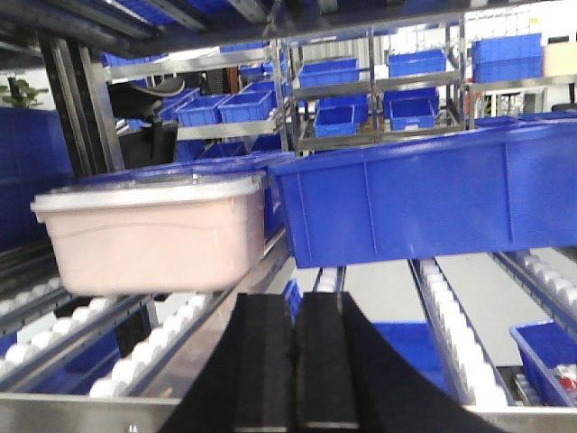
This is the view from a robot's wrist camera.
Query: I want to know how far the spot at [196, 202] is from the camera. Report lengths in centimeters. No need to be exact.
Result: approx. 57 cm
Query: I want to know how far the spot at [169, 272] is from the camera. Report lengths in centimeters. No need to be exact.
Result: approx. 62 cm
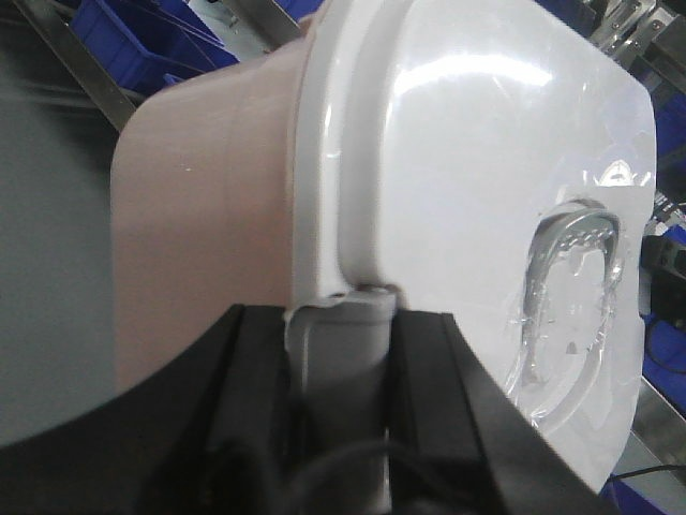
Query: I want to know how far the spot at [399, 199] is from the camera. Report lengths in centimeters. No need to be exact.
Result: approx. 12 cm
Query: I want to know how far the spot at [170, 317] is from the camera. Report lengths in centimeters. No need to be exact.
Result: approx. 16 cm
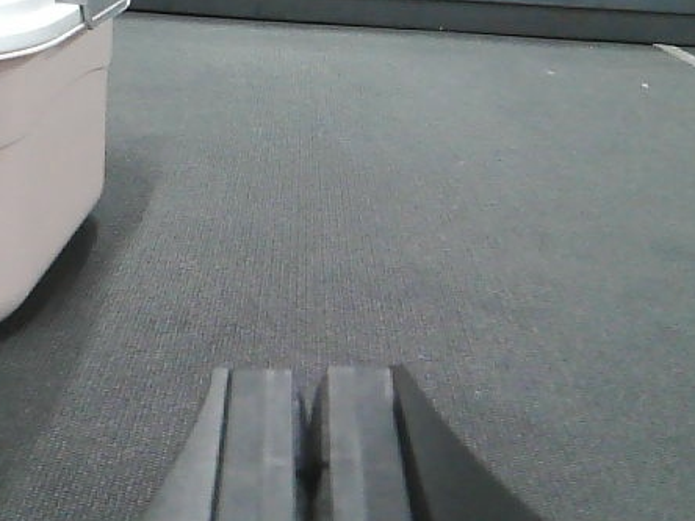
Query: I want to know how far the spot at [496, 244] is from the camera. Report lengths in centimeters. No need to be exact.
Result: approx. 47 cm
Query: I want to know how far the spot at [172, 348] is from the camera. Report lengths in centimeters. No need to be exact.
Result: approx. 35 cm
